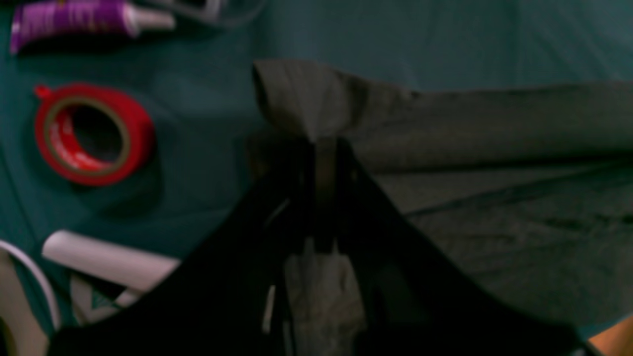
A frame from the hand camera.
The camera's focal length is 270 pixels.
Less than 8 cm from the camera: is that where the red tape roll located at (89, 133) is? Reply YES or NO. NO
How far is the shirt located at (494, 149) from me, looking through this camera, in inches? 5.8 in
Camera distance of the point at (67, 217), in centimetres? 14.9 cm
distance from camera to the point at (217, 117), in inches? 5.5 in
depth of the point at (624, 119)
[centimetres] 14.7 cm
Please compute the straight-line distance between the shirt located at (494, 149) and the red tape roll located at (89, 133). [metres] 0.215 m
